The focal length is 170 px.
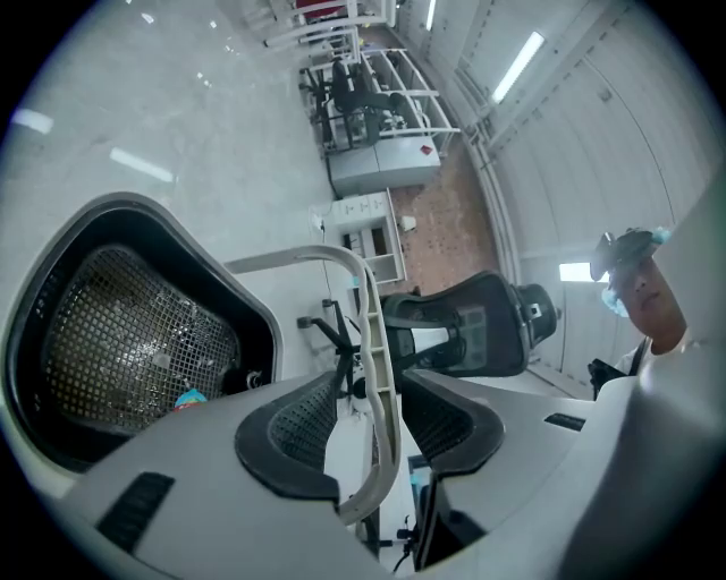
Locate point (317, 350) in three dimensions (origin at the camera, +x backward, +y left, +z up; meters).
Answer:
(-0.857, 0.257, -0.327)

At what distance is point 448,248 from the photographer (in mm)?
2478

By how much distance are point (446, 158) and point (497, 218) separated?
1346 mm

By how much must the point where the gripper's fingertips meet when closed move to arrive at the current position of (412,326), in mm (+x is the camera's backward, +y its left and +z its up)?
(-587, -187, -107)

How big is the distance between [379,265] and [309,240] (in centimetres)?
120.6

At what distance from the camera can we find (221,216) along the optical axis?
36.2 centimetres

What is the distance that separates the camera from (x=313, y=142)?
140.9cm

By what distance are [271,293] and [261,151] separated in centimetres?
61.4

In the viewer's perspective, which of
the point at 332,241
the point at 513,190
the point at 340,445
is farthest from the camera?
the point at 513,190

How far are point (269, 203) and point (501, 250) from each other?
305.8 cm

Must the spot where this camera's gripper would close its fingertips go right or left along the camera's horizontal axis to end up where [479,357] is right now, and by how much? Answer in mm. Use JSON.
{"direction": "right", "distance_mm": 505}

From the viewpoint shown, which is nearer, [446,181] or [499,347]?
[499,347]

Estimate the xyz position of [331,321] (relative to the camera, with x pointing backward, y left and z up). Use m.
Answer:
(-1.199, 0.243, -0.232)

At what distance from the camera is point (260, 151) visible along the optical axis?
0.535 meters

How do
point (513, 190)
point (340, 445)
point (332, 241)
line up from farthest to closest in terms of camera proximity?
1. point (513, 190)
2. point (332, 241)
3. point (340, 445)

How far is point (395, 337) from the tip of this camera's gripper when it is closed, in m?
0.627

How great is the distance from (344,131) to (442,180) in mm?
1695

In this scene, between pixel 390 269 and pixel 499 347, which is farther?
pixel 390 269

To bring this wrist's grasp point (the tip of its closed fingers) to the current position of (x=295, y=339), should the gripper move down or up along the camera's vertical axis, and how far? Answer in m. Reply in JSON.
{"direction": "down", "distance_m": 0.159}

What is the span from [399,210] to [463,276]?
144.0 cm

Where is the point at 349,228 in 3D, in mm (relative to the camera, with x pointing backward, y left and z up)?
(-2250, 215, 823)

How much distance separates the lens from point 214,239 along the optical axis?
0.340m

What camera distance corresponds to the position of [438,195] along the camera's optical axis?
2434 mm

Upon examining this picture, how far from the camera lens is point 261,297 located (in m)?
0.512

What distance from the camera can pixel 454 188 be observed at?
7.895 feet

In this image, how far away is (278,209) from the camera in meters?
0.685
